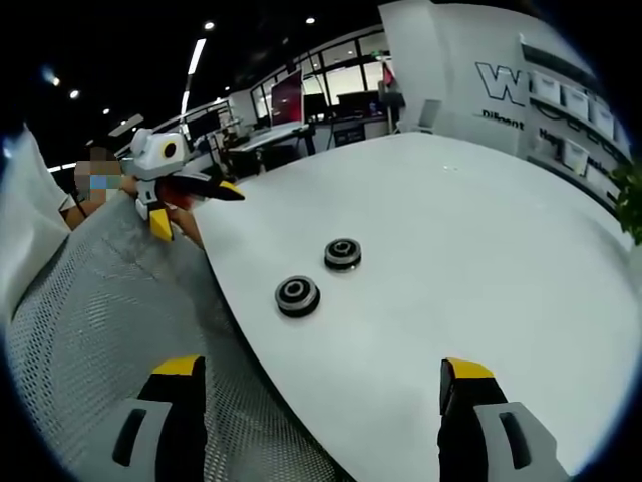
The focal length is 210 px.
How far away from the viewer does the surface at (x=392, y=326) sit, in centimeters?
17.5
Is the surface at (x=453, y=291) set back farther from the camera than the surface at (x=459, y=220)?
nope
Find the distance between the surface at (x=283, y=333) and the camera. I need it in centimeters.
18.8
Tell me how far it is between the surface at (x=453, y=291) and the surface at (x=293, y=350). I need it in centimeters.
16.9
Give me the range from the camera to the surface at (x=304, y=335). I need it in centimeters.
18.4
